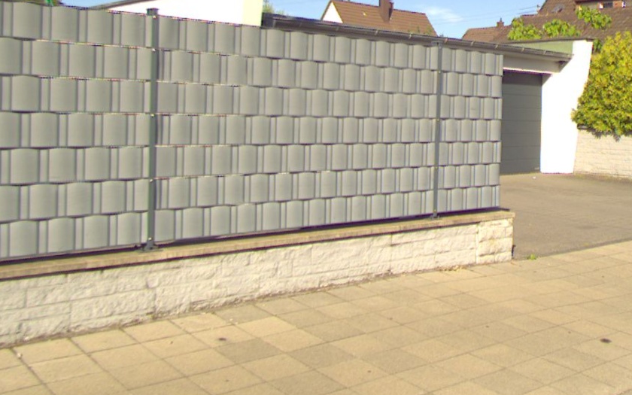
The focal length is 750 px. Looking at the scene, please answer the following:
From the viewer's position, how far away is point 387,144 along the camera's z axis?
6059 millimetres

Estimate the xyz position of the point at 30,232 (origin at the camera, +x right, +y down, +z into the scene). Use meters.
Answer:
(-1.60, 0.17, 4.61)

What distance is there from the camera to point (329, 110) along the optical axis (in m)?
5.72

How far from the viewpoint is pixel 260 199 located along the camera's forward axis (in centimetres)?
541

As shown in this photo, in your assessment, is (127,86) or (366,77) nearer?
(127,86)

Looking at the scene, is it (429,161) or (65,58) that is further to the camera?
(429,161)

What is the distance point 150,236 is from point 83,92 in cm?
97

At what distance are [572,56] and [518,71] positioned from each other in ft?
4.50

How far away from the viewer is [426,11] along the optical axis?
198 feet

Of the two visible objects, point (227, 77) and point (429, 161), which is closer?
point (227, 77)

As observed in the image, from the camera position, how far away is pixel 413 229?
626cm

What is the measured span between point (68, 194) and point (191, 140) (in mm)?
817

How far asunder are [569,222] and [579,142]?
7.29m

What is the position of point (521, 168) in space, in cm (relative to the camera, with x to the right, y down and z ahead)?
(437, -56, 1547)

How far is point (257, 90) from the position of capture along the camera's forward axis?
17.5 feet

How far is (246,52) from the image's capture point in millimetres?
5233

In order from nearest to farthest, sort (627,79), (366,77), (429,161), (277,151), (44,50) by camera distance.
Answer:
(44,50)
(277,151)
(366,77)
(429,161)
(627,79)

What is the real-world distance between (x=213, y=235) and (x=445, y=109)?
2278 mm

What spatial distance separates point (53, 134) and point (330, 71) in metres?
2.00

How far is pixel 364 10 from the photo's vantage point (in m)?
55.7

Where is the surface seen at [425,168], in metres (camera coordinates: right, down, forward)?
(0.94, -0.24, 6.31)

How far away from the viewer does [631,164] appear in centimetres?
1467

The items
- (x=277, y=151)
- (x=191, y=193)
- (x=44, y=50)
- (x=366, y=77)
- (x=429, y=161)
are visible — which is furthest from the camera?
(x=429, y=161)
